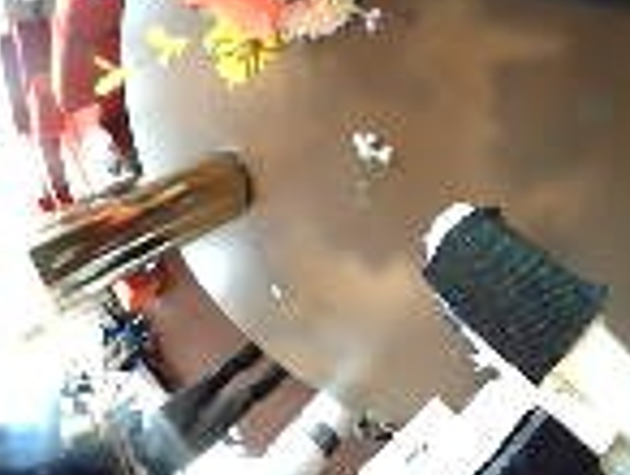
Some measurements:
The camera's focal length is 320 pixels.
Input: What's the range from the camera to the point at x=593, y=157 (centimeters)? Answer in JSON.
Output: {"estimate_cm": 18.4}
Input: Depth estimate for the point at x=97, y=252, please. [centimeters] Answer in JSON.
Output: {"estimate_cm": 30.0}
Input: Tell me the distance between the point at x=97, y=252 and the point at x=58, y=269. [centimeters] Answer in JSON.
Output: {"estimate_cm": 4.4}
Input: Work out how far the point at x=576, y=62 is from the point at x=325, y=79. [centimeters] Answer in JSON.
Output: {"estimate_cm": 21.5}
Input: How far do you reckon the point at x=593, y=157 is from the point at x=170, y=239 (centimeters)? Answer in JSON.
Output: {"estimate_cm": 41.8}
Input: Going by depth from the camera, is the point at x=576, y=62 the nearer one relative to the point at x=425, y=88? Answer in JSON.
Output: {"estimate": true}
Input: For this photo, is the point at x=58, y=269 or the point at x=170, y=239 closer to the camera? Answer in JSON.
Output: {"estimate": "point at x=58, y=269"}
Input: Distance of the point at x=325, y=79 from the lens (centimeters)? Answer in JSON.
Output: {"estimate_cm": 29.6}
